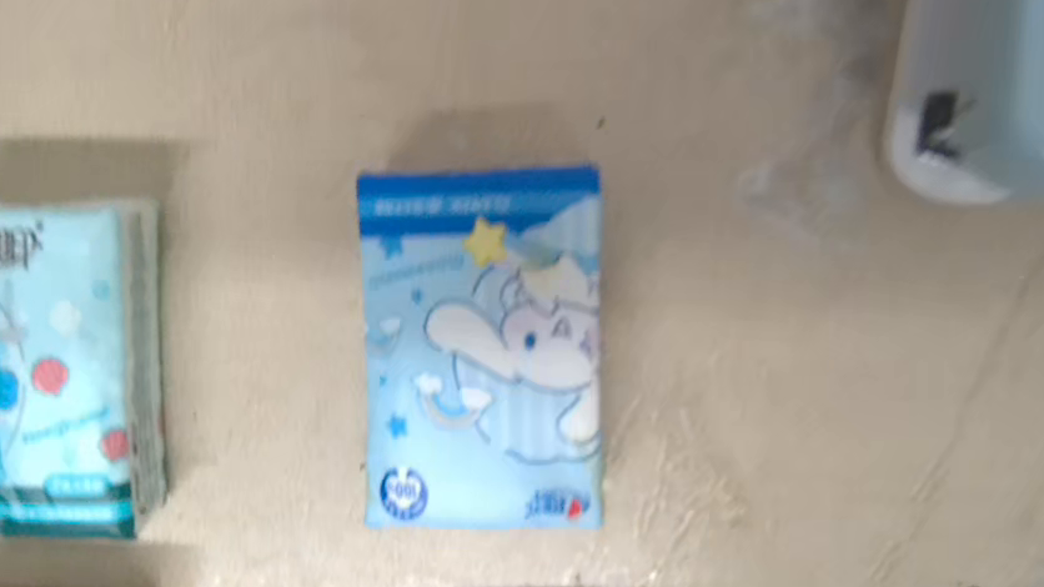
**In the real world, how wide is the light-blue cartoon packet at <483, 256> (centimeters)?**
It measures about 4.9 cm.

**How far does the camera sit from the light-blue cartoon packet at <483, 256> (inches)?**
That's 7.0 in.

